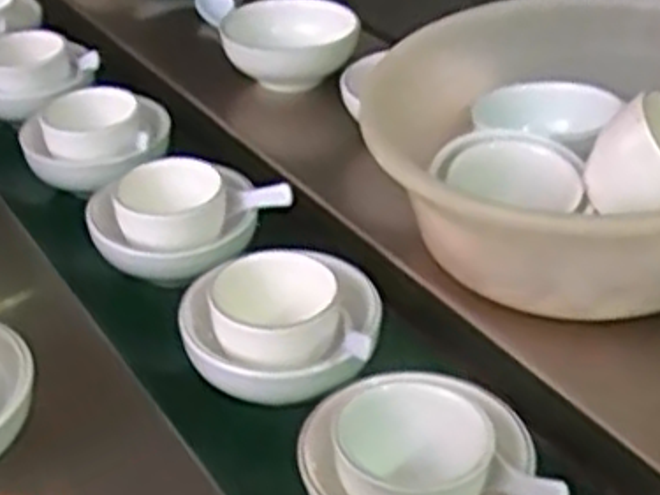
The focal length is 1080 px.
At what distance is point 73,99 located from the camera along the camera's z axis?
88.5 centimetres

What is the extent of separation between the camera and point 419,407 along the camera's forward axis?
0.566m

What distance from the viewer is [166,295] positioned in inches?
28.98

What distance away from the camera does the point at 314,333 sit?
62.0cm

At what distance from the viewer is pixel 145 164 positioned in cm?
77.7

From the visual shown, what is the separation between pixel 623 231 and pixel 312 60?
0.418 meters

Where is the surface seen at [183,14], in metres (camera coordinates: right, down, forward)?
(-0.149, -0.237, 1.094)

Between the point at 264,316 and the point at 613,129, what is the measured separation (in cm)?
23.0

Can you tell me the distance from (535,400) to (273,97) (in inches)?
16.43

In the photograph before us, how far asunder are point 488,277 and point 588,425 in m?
0.099

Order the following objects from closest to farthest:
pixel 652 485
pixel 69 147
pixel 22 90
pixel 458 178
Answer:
pixel 652 485
pixel 458 178
pixel 69 147
pixel 22 90

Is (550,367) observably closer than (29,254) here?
Yes

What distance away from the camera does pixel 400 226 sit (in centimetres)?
84.6

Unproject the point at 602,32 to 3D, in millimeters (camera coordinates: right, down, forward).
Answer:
(192, -152, 772)

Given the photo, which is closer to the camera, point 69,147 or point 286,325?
point 286,325

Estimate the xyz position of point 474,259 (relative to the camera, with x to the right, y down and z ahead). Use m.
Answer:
(0.083, 0.007, 0.630)

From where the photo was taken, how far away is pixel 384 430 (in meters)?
0.569

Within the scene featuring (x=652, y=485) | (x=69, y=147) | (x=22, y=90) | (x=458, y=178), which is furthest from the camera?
(x=22, y=90)

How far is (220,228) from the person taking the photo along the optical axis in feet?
2.382

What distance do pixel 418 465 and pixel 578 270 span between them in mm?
138

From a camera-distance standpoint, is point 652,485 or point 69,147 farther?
point 69,147

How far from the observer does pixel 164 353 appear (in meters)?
0.779

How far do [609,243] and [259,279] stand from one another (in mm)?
206
